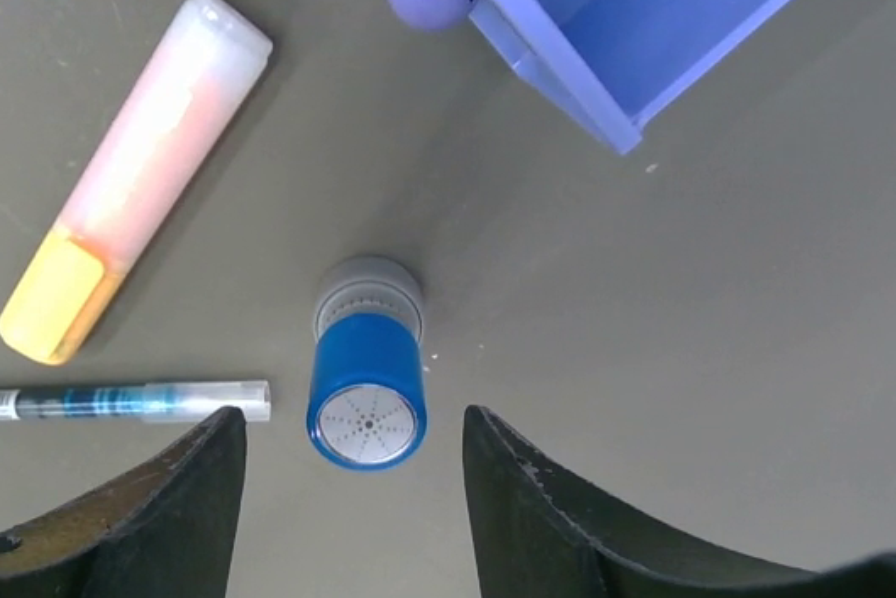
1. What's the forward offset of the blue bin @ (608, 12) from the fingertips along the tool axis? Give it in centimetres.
6.5
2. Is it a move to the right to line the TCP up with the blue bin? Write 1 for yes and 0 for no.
1
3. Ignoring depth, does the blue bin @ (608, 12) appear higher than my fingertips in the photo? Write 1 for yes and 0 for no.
1
